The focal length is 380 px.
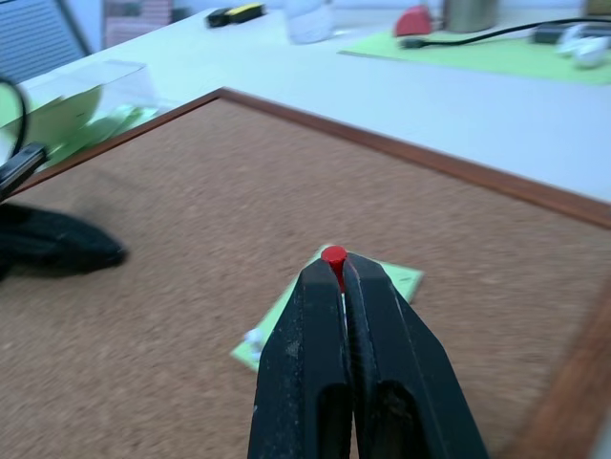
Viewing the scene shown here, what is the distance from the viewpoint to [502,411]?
124 millimetres

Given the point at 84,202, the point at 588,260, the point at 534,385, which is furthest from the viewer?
the point at 84,202

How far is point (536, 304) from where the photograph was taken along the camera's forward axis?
151 mm

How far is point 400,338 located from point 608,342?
115mm

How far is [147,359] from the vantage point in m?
0.16

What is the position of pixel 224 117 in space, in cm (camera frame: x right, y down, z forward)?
(-7.0, -10.5, 34.6)

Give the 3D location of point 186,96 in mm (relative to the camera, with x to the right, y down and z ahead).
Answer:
(-131, -155, 431)

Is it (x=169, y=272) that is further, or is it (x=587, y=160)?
(x=587, y=160)

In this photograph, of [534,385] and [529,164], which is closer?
[534,385]

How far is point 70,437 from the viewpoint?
14.1 centimetres

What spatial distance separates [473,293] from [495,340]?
2.4 cm

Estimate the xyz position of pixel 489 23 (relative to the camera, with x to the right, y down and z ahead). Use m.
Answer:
(0.222, -0.244, 0.437)

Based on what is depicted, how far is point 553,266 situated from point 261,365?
0.15m

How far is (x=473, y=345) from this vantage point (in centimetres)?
14.3

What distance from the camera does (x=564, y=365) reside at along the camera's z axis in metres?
0.13

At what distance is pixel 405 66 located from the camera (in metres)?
0.39

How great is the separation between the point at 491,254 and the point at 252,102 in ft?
0.86

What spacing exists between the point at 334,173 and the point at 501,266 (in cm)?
11.6

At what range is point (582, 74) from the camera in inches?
12.18

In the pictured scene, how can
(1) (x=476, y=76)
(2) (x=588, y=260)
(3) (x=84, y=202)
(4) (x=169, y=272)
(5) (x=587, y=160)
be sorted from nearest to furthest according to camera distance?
(2) (x=588, y=260) → (4) (x=169, y=272) → (5) (x=587, y=160) → (3) (x=84, y=202) → (1) (x=476, y=76)

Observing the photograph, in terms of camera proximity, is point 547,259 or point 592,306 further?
point 547,259

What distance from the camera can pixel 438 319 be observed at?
0.15 m
